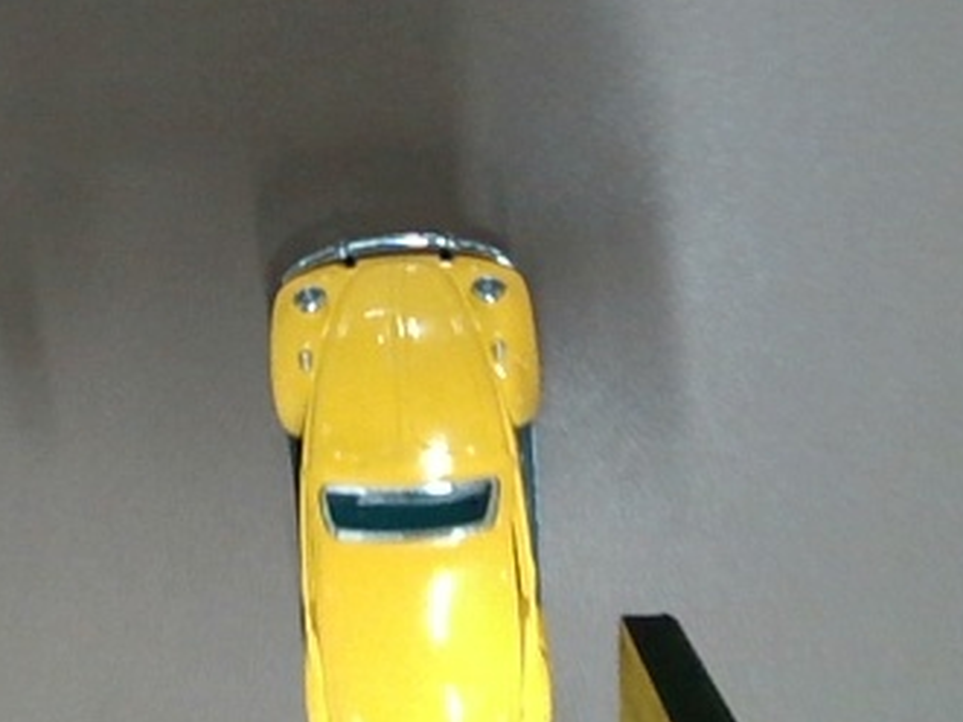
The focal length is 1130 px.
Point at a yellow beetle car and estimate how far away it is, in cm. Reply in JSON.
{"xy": [400, 342], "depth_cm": 16.9}
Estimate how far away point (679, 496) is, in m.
0.20
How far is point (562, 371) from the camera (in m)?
0.20
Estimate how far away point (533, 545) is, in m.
0.20
